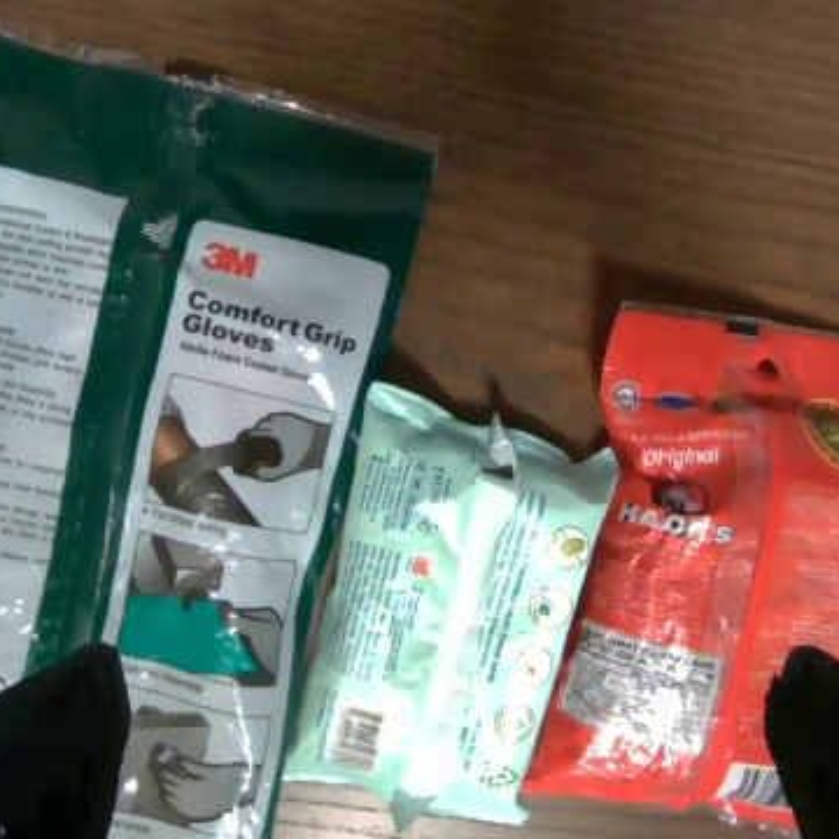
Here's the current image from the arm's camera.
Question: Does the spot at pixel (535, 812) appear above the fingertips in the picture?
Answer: no

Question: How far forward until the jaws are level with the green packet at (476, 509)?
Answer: 0.120m

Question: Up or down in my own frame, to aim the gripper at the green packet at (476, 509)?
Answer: down

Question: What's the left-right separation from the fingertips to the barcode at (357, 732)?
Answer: 0.025m left

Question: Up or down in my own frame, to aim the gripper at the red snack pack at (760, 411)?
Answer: down

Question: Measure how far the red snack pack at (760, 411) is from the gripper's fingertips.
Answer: 0.172m

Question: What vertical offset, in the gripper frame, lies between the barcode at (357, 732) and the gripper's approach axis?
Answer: 0.114m down

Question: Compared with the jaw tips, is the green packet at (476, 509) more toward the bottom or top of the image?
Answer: top

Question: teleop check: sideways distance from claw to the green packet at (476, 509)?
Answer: 0.010m right

